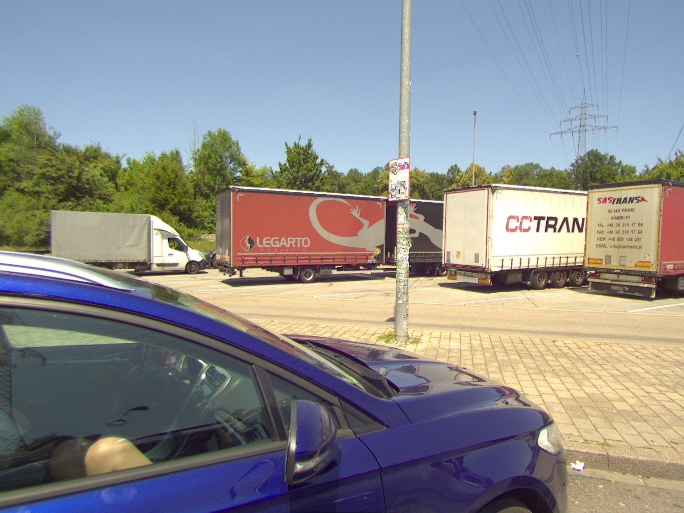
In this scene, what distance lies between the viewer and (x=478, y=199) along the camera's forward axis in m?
16.0

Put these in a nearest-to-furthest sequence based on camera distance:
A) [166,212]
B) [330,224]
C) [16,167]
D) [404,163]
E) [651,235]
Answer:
[404,163] → [651,235] → [330,224] → [166,212] → [16,167]

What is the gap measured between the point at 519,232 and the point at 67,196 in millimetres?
36746

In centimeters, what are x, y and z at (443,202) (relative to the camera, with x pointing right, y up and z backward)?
(428, 217, -1762)

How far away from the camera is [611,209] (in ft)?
50.4

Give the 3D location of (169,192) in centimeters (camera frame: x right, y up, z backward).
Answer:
(-1480, 527, -3635)

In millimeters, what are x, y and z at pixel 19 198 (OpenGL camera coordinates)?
(-27304, 4755, -36065)

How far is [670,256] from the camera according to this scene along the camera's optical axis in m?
14.8

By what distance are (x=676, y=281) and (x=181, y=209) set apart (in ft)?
114

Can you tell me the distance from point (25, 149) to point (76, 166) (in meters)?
8.35

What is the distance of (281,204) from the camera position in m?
18.4

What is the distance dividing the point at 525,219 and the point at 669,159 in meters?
32.9

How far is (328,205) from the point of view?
64.0ft

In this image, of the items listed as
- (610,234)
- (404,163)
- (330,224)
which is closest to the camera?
(404,163)

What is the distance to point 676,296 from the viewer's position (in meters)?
14.8

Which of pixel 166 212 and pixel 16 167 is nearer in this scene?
pixel 166 212

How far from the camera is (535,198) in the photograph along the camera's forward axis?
55.9 ft

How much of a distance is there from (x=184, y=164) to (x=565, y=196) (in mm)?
39092

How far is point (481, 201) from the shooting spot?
16.0 metres

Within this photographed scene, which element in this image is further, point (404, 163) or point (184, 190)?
point (184, 190)

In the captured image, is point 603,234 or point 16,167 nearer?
point 603,234

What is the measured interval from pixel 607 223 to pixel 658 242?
5.79 feet

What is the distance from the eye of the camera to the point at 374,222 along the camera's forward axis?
20906 millimetres
